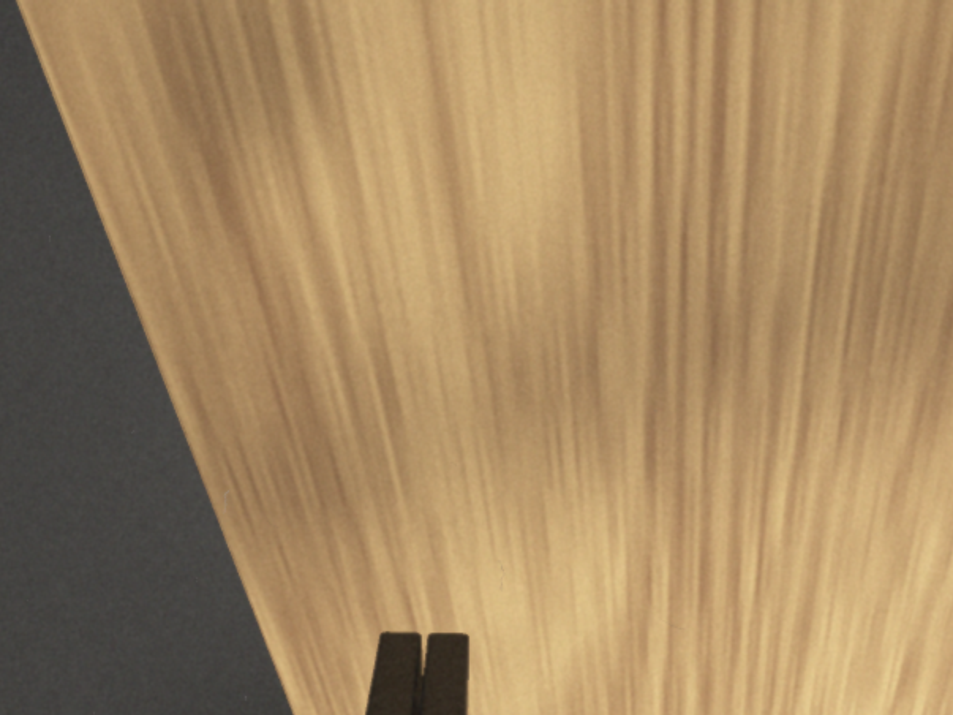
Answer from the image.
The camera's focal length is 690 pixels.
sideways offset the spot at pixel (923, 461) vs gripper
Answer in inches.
Right by 6 inches.
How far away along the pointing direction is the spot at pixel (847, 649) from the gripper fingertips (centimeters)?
10 centimeters.
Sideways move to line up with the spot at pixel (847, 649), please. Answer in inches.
Right by 6 inches.
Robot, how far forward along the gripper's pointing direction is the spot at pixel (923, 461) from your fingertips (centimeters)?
10 centimeters.
